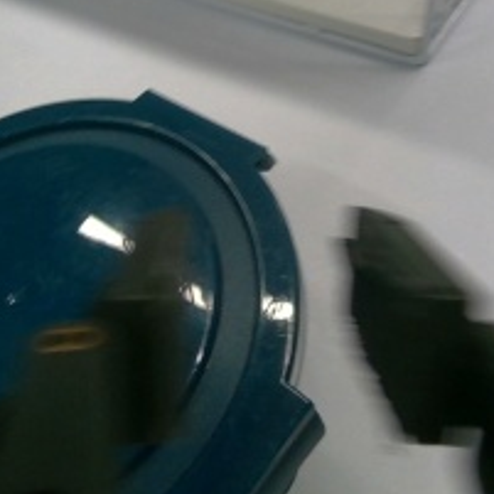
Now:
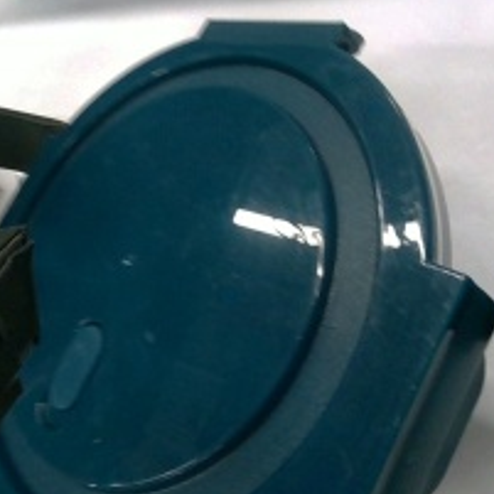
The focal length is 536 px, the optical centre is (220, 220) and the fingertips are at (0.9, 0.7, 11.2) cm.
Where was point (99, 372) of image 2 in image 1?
out of view
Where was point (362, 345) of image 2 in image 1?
[216, 438]
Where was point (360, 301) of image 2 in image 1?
[222, 398]
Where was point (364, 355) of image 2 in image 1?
[216, 447]
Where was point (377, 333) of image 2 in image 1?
[231, 430]
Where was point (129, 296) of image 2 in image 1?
[2, 330]
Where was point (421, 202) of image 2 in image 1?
[292, 324]
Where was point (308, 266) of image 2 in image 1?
[191, 345]
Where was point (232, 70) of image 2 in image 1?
[155, 143]
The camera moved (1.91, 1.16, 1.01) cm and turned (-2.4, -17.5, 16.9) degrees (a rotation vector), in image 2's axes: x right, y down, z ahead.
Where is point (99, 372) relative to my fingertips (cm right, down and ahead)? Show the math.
Same point in image 1: out of view, so can't triangulate
Depth ≈ 12.9 cm
Right of the camera = (x - centre x) · depth / focal length = (99 - 220) · 12.9 / 536 = -2.9 cm
Down from the camera = (y - centre y) · depth / focal length = (372 - 220) · 12.9 / 536 = 3.7 cm
Offset = (right, down, depth) - fingertips = (-2.9, 3.7, 12.9) - (0.9, 0.7, 11.2) = (-3.8, 3.0, 1.7) cm
Is that point where the fingertips would close? no
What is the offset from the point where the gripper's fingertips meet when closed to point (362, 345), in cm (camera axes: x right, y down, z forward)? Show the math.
Same point in image 1: (216, 438)
Lens distortion: small
Corrected for the turn = (216, 438) rotated by (2.4, 17.5, -16.9) degrees = (446, 392)
Parallax in x = 446 - 362 = 84 px
Pixels from centre = 446 - 220 = 226 px
Depth = (focal length · move right - pixels from centre · move ahead) / parallax = (536 · 1.91 - 226 · 1.01) / 84 = (1023.76 - 228.26) / 84 = 795.5 / 84 = 9.5 cm
Right of the camera = (x - centre x) · depth / focal length = (362 - 220) · 9.5 / 536 = 2.5 cm
Down from the camera = (y - centre y) · depth / focal length = (345 - 220) · 9.5 / 536 = 2.2 cm
Offset = (right, down, depth) - fingertips = (2.5, 2.2, 9.5) - (0.9, 0.7, 11.2) = (1.6, 1.5, -1.7) cm
Is that point where the fingertips would close? yes
